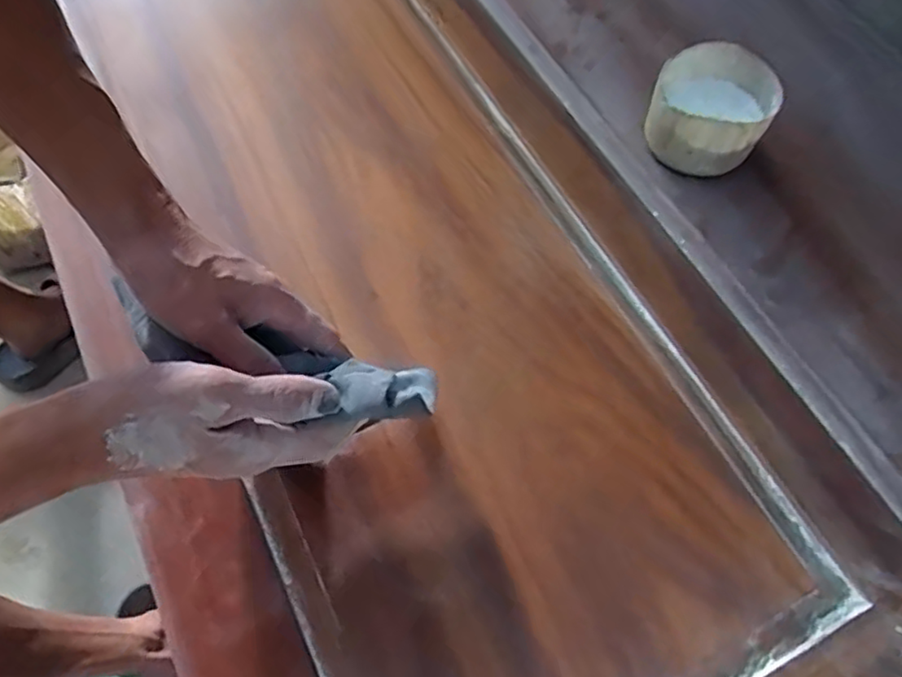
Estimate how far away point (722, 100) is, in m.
0.53
